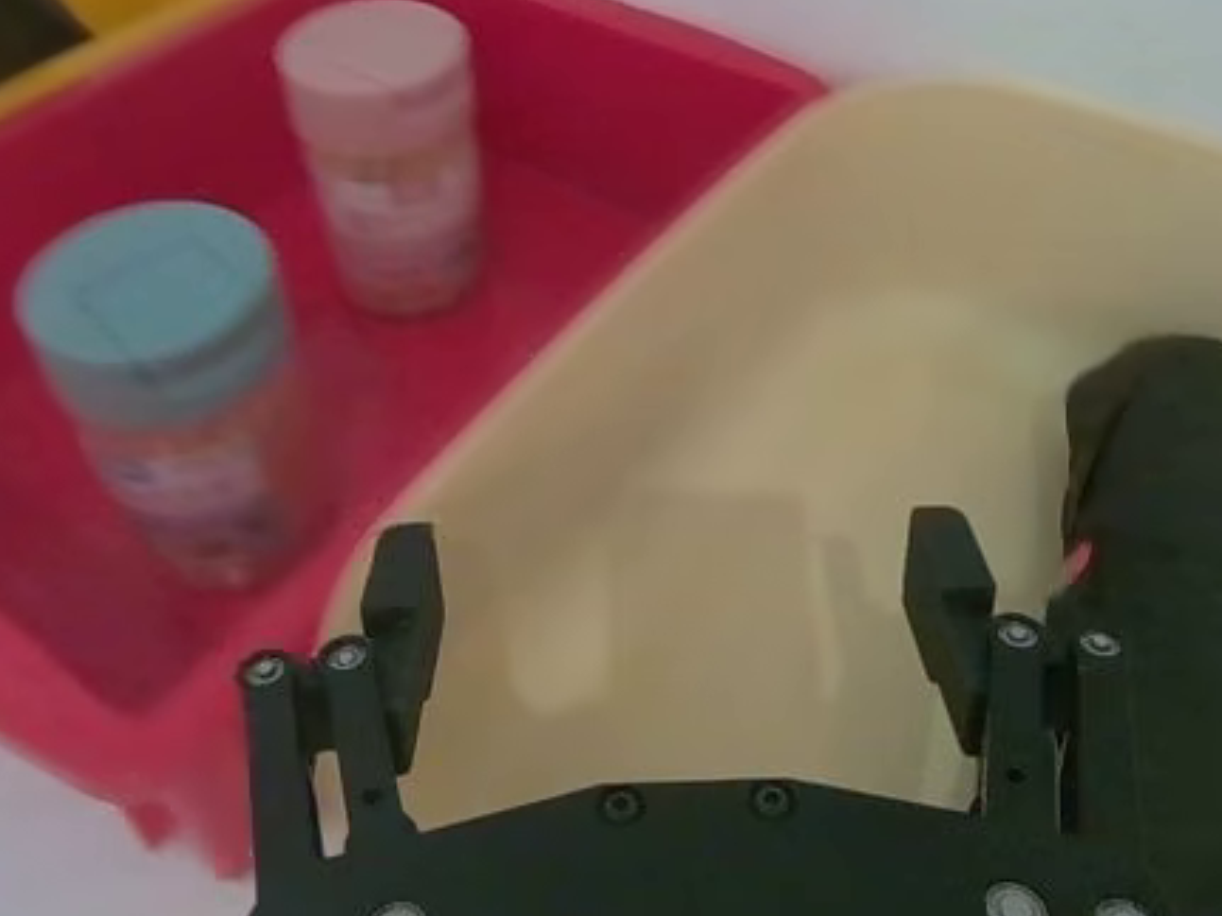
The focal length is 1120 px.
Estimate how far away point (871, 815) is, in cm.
10.5
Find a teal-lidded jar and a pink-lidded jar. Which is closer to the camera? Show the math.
Teal-lidded jar: at (154, 310), depth ~ 21.9 cm
Pink-lidded jar: at (375, 69), depth ~ 28.6 cm
Comparison: 21.9 < 28.6
Closer: teal-lidded jar
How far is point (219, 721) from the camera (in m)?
0.174
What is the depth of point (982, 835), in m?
0.102
